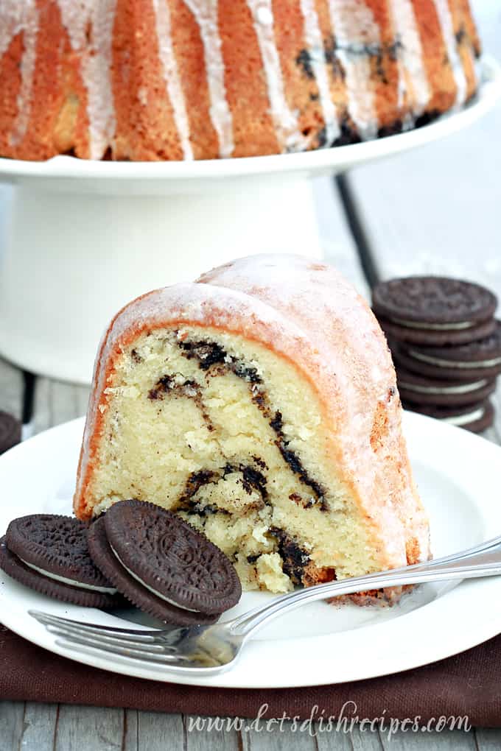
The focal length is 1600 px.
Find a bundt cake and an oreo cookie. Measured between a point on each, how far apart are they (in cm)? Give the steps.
Bundt cake: at (258, 422), depth ≈ 47.7 cm
Oreo cookie: at (163, 563), depth ≈ 44.2 cm
Difference across the image ≈ 4.6 cm
Depth difference = 47.7 − 44.2 = 3.5 cm
Distance = √(difference across the image² + depth difference²) = √(4.6² + 3.5²) = 5.8 cm
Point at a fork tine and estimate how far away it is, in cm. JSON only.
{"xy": [120, 651], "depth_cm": 42.2}
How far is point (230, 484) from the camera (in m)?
0.488
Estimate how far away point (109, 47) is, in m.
0.616
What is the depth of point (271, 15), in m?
0.620
